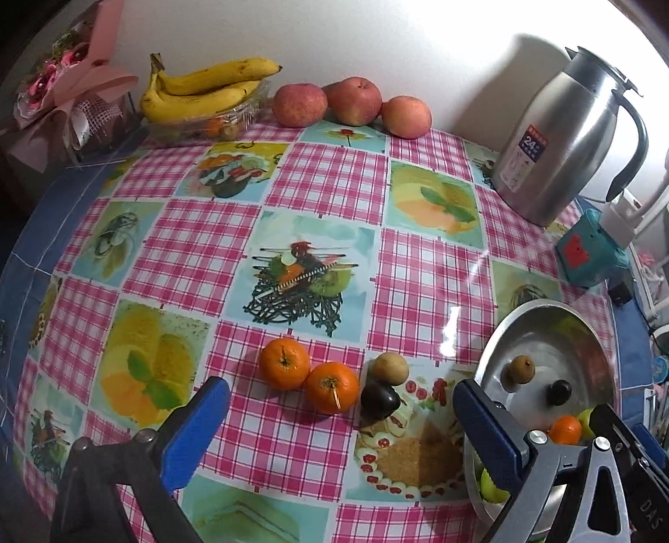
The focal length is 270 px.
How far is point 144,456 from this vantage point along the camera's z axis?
0.05m

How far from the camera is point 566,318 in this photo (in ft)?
0.66

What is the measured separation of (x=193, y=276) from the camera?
225 mm

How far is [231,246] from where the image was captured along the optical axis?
0.800ft

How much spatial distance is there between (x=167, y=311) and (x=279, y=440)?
147 mm

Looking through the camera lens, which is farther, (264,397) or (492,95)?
(492,95)

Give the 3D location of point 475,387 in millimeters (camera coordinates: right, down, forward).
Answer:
(56, 45, 88)

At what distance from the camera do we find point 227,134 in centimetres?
32.2

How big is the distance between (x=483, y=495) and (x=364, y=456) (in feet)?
0.34

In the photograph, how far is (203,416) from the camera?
0.08m

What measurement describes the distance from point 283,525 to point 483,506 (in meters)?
0.15

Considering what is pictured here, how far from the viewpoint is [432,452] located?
0.16 metres

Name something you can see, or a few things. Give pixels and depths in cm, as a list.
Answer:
- checked tablecloth (321, 176): 29.4 cm

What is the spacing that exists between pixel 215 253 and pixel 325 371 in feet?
0.51

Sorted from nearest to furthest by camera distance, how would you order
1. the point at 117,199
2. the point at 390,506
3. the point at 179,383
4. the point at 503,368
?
1. the point at 390,506
2. the point at 179,383
3. the point at 503,368
4. the point at 117,199

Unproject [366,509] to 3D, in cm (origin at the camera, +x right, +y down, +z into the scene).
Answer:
(2.3, 17.4, 13.9)

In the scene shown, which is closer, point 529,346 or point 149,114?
point 529,346

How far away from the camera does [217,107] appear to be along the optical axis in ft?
0.95
